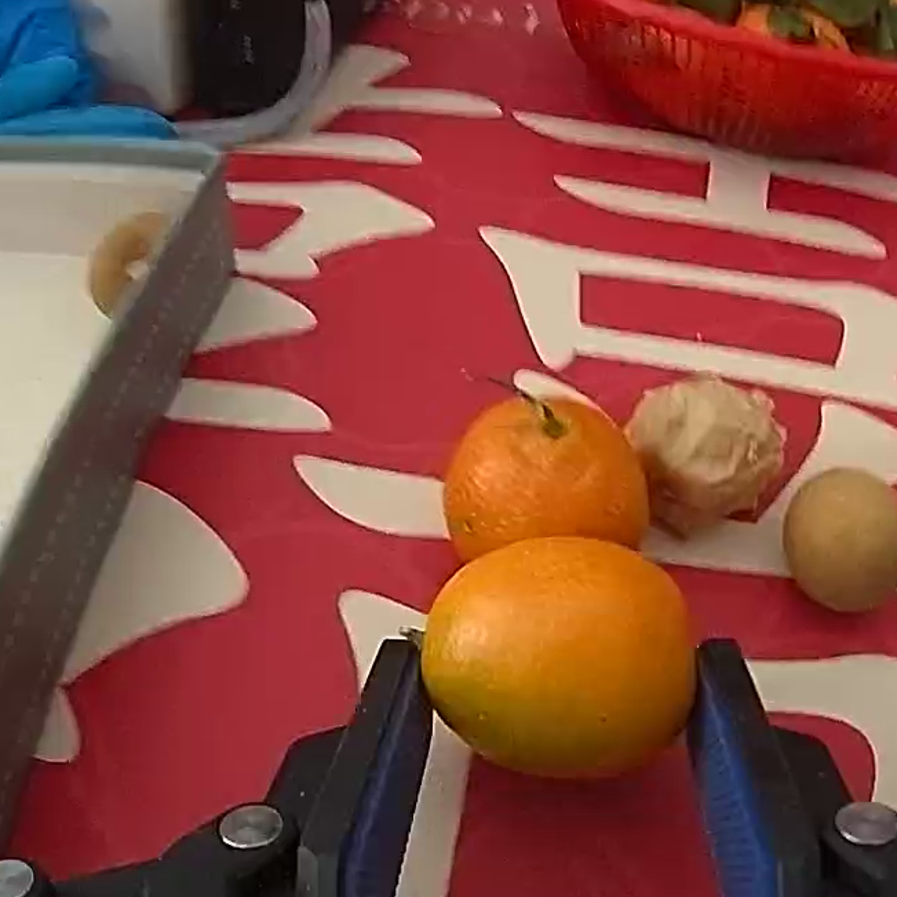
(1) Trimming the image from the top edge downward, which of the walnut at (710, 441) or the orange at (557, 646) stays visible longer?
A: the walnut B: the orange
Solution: B
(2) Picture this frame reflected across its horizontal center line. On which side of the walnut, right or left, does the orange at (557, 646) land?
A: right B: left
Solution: B
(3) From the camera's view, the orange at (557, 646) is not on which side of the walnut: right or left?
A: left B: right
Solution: B
